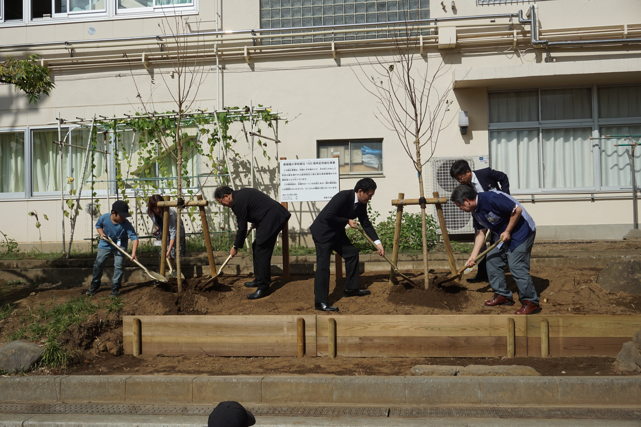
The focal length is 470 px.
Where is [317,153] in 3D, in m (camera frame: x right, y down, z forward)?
(-0.06, -1.27, 9.84)

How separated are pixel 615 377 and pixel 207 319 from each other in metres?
4.02

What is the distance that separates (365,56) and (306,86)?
1365mm

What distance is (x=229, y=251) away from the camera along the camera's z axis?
8.73 metres

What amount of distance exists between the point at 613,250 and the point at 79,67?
11.1 meters

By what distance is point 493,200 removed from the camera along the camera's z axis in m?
5.26

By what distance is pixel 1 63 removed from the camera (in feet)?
22.8

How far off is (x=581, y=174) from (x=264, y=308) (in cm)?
729

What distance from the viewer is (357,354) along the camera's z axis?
5.01 m

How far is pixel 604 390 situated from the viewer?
154 inches

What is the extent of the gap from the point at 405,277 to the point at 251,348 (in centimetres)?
222

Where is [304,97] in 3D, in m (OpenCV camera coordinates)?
(-0.34, -2.45, 9.80)

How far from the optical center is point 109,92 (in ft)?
33.5

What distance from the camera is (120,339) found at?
5598 mm

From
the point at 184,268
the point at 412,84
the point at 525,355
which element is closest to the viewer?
the point at 525,355

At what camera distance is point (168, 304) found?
6.28 metres

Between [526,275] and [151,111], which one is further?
[151,111]

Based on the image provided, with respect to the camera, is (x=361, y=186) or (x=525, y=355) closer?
(x=525, y=355)

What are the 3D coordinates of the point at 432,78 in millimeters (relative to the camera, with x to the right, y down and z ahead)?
(2273, -2737, 9469)

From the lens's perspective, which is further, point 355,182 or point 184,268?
point 355,182

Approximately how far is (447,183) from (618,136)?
3535mm

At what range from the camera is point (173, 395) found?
4359 millimetres

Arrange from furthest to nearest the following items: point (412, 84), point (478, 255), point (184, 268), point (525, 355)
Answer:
1. point (412, 84)
2. point (184, 268)
3. point (478, 255)
4. point (525, 355)
